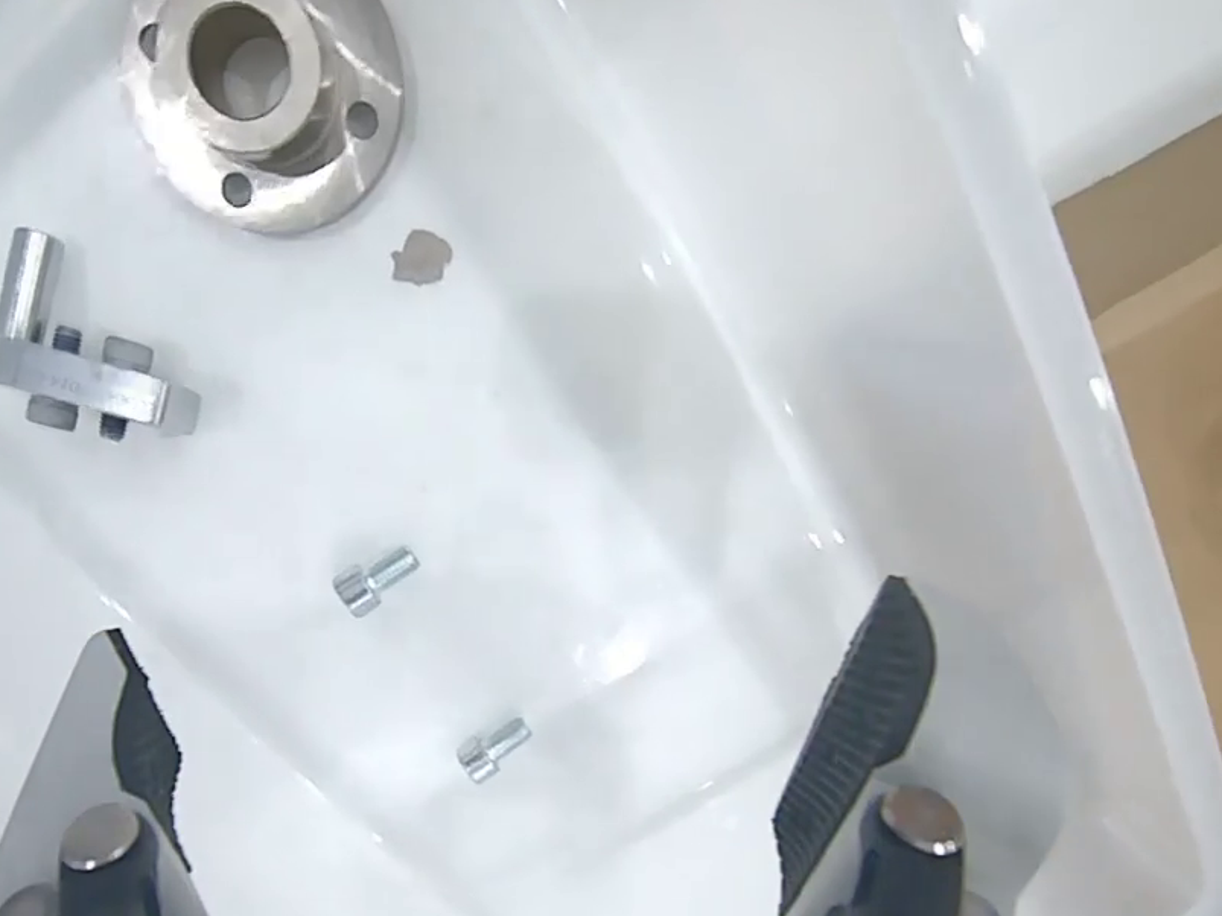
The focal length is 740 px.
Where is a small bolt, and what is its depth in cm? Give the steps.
Position in the image: (356, 588)
Edges: (343, 600), (412, 553)
Apparent span = √((412 − 343)² + (600 − 553)²) = 83 px
Actual span ≈ 2.4 cm
Distance = focal length × actual span ÷ apparent span = 740 × 2.4 ÷ 83 = 21.4 cm
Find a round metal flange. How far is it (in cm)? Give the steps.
Position in the image: (262, 57)
Edges: (146, 142), (383, 6)
Apparent span = √((383 − 146)² + (142 − 6)²) = 273 px
Actual span ≈ 5.8 cm
Distance = focal length × actual span ÷ apparent span = 740 × 5.8 ÷ 273 = 15.7 cm
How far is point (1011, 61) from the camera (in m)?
0.16
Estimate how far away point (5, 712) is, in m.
0.21
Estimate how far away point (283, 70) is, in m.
0.15
